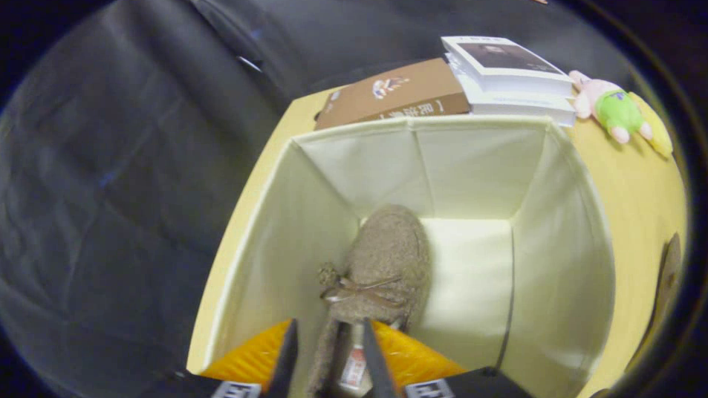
The range from the camera to pixel (x=493, y=135) is 0.136 m.
Seen from the camera, pixel (x=448, y=335) lies at a depth of 0.196 m.
In camera coordinates, pixel (x=312, y=197) has a depth of 0.199 m.
Pixel (x=407, y=312) has a depth from the camera of 0.167 m.
Measured in 3D, the distance from pixel (x=498, y=320) to pixel (x=525, y=329) is 0.048 m.
Looking through the camera, pixel (x=418, y=65) is about 0.389 m away.
